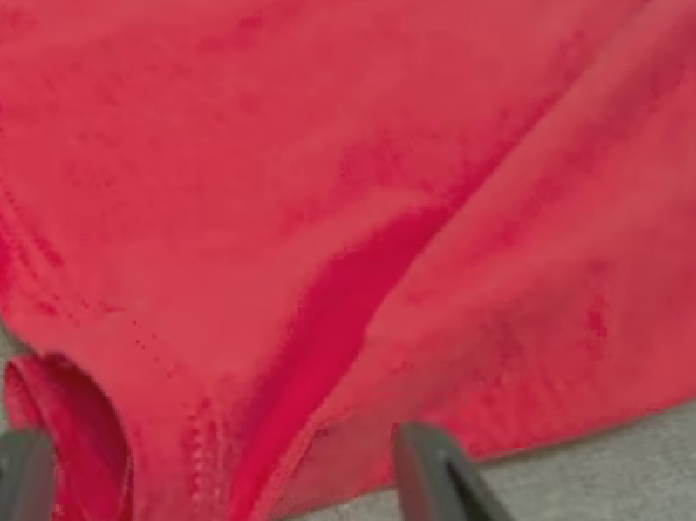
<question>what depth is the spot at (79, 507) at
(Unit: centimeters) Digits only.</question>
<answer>14.4</answer>
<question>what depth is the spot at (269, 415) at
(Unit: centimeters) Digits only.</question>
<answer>15.7</answer>
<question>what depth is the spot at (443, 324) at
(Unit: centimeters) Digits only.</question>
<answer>17.1</answer>
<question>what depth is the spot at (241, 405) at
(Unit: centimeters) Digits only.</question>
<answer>15.0</answer>
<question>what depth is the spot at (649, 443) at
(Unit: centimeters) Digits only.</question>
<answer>20.1</answer>
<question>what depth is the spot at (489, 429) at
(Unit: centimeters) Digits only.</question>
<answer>17.8</answer>
